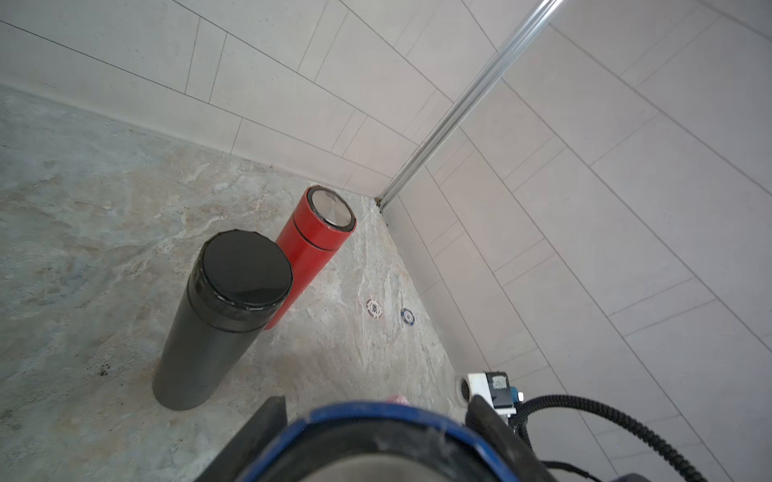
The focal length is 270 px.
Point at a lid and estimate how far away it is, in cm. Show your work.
Position in the image: (247, 270)
Edges: (204, 272), (291, 266)
Span in pixels = sqrt((291 - 204)**2 + (272 - 266)**2) = 87 px
Real span ~ 5.7 cm
Depth = focal length * real span / span in pixels = 270 * 5.7 / 87 = 17.7 cm
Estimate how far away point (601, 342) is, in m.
0.483
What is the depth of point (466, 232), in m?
0.680
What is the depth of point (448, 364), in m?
0.612
